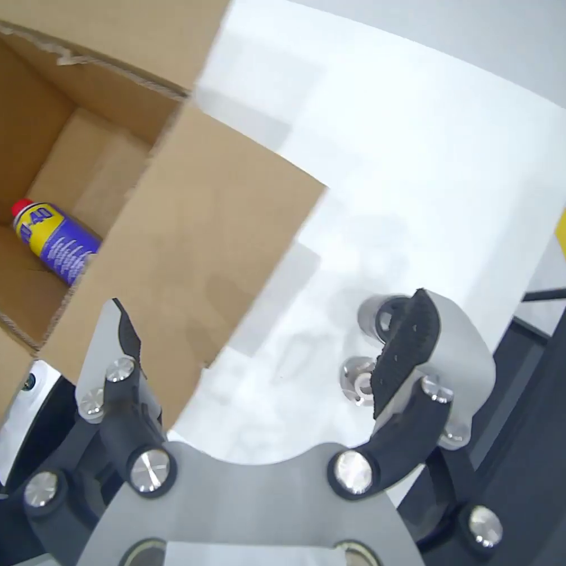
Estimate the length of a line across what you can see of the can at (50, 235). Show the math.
Actual size: about 6.1 cm
Edges: (35, 255), (67, 215)
Size in pixels = sqrt((67 - 35)^2 + (255 - 215)^2) = 51 px
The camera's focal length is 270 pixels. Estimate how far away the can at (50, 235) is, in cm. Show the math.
Depth = focal length * actual size / size in pixels = 270 * 6.1 / 51 = 32.3 cm
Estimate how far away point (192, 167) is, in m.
0.190
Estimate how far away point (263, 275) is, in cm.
18.5
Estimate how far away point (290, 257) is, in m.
0.336
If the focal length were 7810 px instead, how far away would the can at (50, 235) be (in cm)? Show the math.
Depth = focal length * actual size / size in pixels = 7810 * 6.1 / 51 = 934.1 cm
